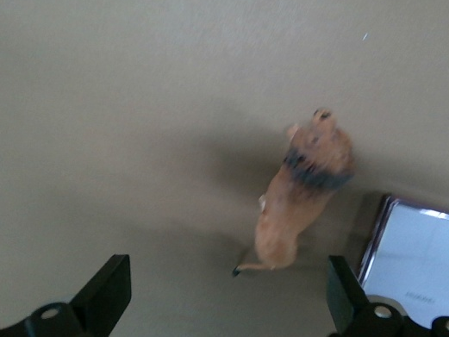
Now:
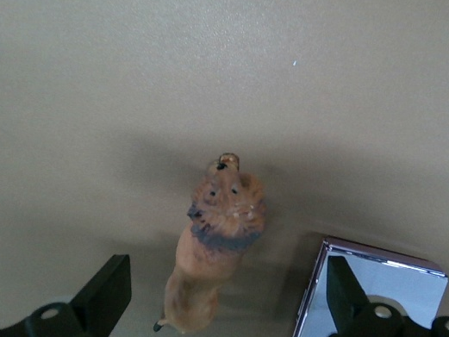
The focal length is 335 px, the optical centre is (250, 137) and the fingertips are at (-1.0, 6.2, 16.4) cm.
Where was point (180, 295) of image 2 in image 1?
[273, 234]
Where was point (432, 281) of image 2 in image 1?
out of view
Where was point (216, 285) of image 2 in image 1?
[303, 227]
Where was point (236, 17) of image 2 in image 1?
out of view
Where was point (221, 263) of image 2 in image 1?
[316, 202]
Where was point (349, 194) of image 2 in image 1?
[414, 156]
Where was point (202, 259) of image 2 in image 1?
[297, 200]
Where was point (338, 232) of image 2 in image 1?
[401, 190]
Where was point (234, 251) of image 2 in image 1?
[331, 189]
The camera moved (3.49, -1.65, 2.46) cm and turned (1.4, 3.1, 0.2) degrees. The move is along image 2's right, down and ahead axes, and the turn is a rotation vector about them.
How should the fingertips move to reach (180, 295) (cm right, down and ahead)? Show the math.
Same point in image 1: (273, 234)
Lens distortion: small
Without the rotation = (273, 234) rotated by (-1.4, -3.1, -0.2) degrees = (255, 243)
Disparity in x = 255 - 180 = 75 px
Pixels from centre = 255 - 250 = 5 px
Depth = (focal length * move right - pixels from centre * move ahead) / disparity = (335 * 3.49 - 5 * 2.46) / 75 = (1169.15 - 12.3) / 75 = 1156.85 / 75 = 15.4 cm
Right of the camera = (x - centre x) * depth / focal length = (180 - 250) * 15.4 / 335 = -3.2 cm
Down from the camera = (y - centre y) * depth / focal length = (295 - 137) * 15.4 / 335 = 7.3 cm
Offset = (right, down, depth) - fingertips = (-3.2, 7.3, 15.4) - (-1.0, 6.2, 16.4) = (-2.2, 1.1, -1.0) cm
Between the fingers? maybe
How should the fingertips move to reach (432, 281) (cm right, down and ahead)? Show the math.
Same point in image 1: out of view, so can't triangulate
Depth ~ 19.2 cm
Right of the camera ~ 10.5 cm
Down from the camera ~ 8.4 cm
Offset = (right, down, depth) - fingertips = (10.5, 8.4, 19.2) - (-1.0, 6.2, 16.4) = (11.5, 2.2, 2.8) cm
Between the fingers? no
